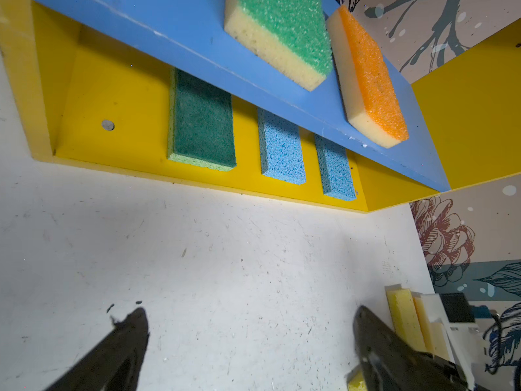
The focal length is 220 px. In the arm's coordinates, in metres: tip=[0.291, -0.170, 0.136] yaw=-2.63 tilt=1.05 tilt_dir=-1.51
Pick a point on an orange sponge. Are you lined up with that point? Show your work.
Orange sponge: at (369, 98)
Going straight down, the gripper lands at: (157, 309)
Offset right in the picture ≈ 0.086 m
Offset up in the picture ≈ 0.137 m
Picture right, in the arm's axes = (cos(yaw), sin(yaw)) = (cos(-2.63), sin(-2.63)) = (-0.872, -0.490)
Picture up, in the arm's axes = (-sin(yaw), cos(yaw)) = (0.490, -0.872)
Move = offset right · picture right + offset up · picture up = 0.086 · (-0.872, -0.490) + 0.137 · (0.490, -0.872) = (-0.008, -0.162) m
Target = tip + move = (0.291, -0.170) + (-0.008, -0.162) = (0.283, -0.332) m
Length of the move = √((-0.008)² + (-0.162)²) = 0.162 m
Lined up (within 0.02 m)? 0.162 ≥ 0.02, so no
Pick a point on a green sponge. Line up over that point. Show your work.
Green sponge: at (202, 117)
Going straight down, the gripper lands at: (157, 309)
Offset right in the picture ≈ 0.008 m
Offset up in the picture ≈ 0.172 m
Picture right, in the arm's axes = (cos(yaw), sin(yaw)) = (cos(-2.63), sin(-2.63)) = (-0.872, -0.490)
Picture up, in the arm's axes = (-sin(yaw), cos(yaw)) = (0.490, -0.872)
Move = offset right · picture right + offset up · picture up = 0.008 · (-0.872, -0.490) + 0.172 · (0.490, -0.872) = (0.077, -0.154) m
Target = tip + move = (0.291, -0.170) + (0.077, -0.154) = (0.368, -0.324) m
Length of the move = √(0.077² + (-0.154)²) = 0.172 m
Already lined up (within 0.02 m)? 0.172 ≥ 0.02, so no
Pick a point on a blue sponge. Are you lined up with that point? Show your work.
Blue sponge: at (280, 141)
Going straight down, the gripper lands at: (157, 309)
Offset right in the picture ≈ 0.129 m
Offset up in the picture ≈ 0.197 m
Picture right, in the arm's axes = (cos(yaw), sin(yaw)) = (cos(-2.63), sin(-2.63)) = (-0.872, -0.490)
Picture up, in the arm's axes = (-sin(yaw), cos(yaw)) = (0.490, -0.872)
Move = offset right · picture right + offset up · picture up = 0.129 · (-0.872, -0.490) + 0.197 · (0.490, -0.872) = (-0.016, -0.235) m
Target = tip + move = (0.291, -0.170) + (-0.016, -0.235) = (0.275, -0.405) m
Length of the move = √((-0.016)² + (-0.235)²) = 0.236 m
Lined up (within 0.02 m)? 0.236 ≥ 0.02, so no
